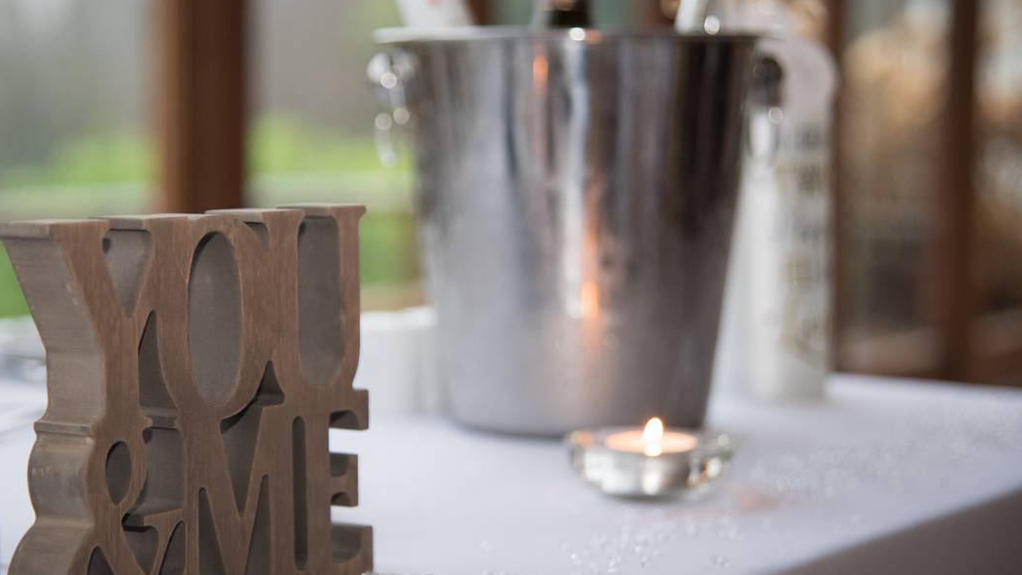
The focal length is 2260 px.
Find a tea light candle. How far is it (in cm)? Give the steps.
Position in the image: (648, 460)
Edge pixels: (570, 458), (729, 460)
Apparent size = √((729 - 570)² + (460 - 458)²) = 159 px
Actual size ≈ 7.1 cm
Depth = focal length · actual size / apparent size = 2260 · 7.1 / 159 = 100.9 cm
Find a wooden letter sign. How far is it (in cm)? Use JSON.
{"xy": [187, 416], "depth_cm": 83.0}
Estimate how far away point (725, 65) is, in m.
1.128
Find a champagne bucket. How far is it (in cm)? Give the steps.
Position in the image: (571, 215)
Edge pixels: (546, 31), (601, 424)
Apparent size = √((601 - 546)² + (424 - 31)²) = 397 px
Actual size ≈ 19.8 cm
Depth = focal length · actual size / apparent size = 2260 · 19.8 / 397 = 112.7 cm
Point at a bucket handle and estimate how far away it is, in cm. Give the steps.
Position in the image: (390, 101)
Edge pixels: (389, 165), (391, 49)
Apparent size = √((391 - 389)² + (165 - 49)²) = 116 px
Actual size ≈ 6.1 cm
Depth = focal length · actual size / apparent size = 2260 · 6.1 / 116 = 118.8 cm
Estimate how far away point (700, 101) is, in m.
1.122
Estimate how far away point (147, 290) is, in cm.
81.1
